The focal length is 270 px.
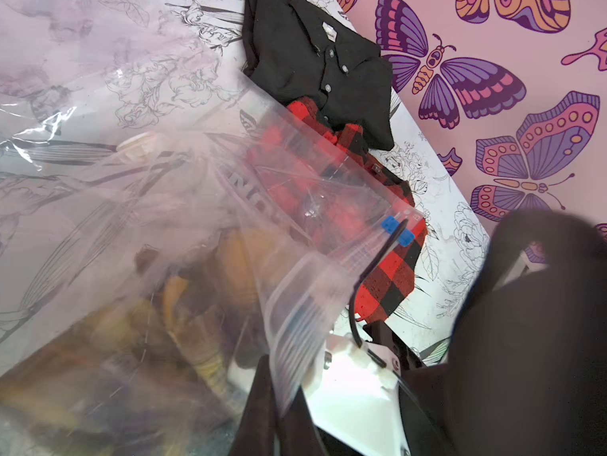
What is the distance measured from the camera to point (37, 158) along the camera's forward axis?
25.9 cm

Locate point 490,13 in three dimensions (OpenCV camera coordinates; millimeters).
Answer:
(310, -335, 465)

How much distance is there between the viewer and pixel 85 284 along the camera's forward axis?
0.251m

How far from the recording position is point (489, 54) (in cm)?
48.8

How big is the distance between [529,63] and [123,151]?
0.621 meters

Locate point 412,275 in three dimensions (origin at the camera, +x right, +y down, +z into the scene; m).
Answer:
(0.155, 0.063, 0.402)

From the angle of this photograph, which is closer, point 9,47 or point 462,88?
point 9,47

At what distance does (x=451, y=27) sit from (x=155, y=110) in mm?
538

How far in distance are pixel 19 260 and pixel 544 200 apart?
76.6cm

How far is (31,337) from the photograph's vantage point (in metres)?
0.223

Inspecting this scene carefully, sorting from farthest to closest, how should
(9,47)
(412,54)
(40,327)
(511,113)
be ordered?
(412,54), (511,113), (9,47), (40,327)

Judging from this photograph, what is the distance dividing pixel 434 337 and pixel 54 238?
511 mm

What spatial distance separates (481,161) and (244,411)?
0.645m

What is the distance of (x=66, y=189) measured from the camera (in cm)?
26.4

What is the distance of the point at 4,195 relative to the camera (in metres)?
0.238

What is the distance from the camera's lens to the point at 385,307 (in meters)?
0.360

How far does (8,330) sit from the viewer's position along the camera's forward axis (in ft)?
0.712

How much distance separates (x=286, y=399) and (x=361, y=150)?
397mm

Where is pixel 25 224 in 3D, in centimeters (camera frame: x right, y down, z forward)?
(-27.5, -0.3, 24.1)

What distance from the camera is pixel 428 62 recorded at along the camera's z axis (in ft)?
1.828

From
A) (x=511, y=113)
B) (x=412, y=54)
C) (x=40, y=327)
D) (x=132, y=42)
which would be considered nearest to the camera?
(x=40, y=327)

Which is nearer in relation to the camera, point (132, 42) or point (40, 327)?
point (40, 327)

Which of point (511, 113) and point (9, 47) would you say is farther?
point (511, 113)
